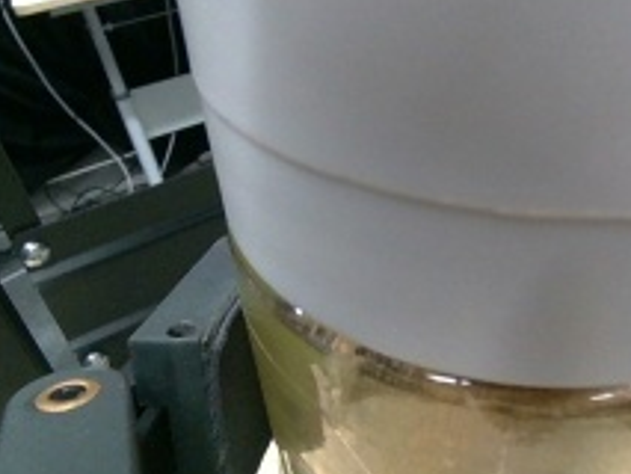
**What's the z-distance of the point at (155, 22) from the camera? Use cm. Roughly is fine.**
Approx. 187 centimetres.

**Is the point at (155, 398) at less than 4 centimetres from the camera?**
Nope.

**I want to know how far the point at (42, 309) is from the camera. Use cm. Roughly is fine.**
Approx. 179 centimetres.

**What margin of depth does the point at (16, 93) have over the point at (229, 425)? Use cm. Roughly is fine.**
Approx. 189 centimetres.

